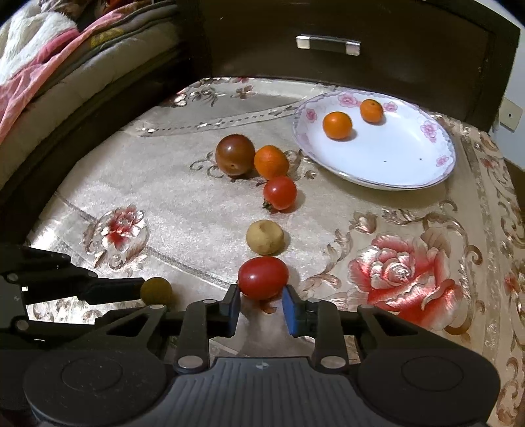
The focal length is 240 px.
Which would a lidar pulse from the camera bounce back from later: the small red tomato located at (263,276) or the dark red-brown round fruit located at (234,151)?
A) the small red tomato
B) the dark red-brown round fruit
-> B)
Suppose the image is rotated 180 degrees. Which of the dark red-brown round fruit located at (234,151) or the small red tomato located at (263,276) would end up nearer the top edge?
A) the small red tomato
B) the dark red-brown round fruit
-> A)
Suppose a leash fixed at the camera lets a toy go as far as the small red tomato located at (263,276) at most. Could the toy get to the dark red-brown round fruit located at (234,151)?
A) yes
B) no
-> B)
